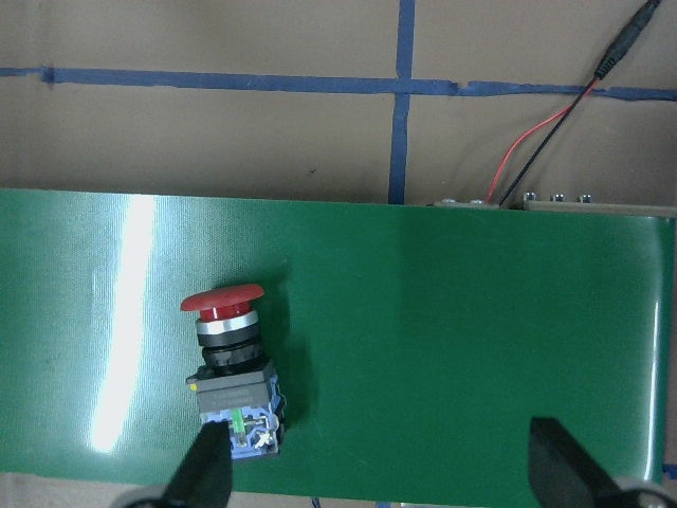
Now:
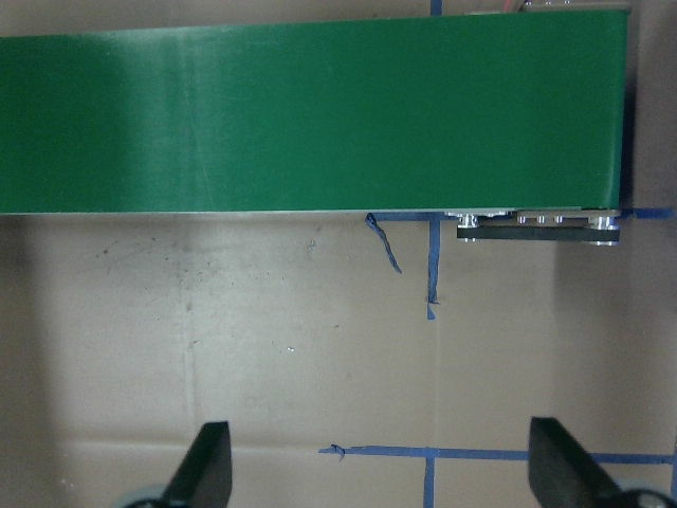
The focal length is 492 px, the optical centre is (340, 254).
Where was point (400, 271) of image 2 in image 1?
out of view
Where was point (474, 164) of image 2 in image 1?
[443, 430]
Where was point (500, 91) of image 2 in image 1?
[486, 323]
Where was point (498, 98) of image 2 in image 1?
[483, 334]
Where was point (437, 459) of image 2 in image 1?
out of view
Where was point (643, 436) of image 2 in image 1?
out of view
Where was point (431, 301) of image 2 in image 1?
out of view
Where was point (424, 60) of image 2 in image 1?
[373, 269]
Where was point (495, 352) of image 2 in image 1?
out of view
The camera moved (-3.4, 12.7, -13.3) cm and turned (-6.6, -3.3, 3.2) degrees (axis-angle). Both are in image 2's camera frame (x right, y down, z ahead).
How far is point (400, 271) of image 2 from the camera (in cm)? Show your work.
In image 1: out of view, so can't triangulate
Depth ≈ 47.4 cm
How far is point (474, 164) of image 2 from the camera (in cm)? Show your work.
In image 1: (443, 430)
Lens distortion: small
With the camera's turn undone = (443, 430) rotated by (6.6, 3.3, -3.2) degrees = (477, 364)
Parallax in y = 364 − 164 = 200 px
Pixels from centre = 364 − 254 = 110 px
Depth = (focal length × move down − pixels from centre × move ahead) ÷ parallax = (492 × 12.7 − 110 × (-13.3)) ÷ 200 = (6248.4 − (-1463)) ÷ 200 = 7711.4 ÷ 200 = 38.6 cm
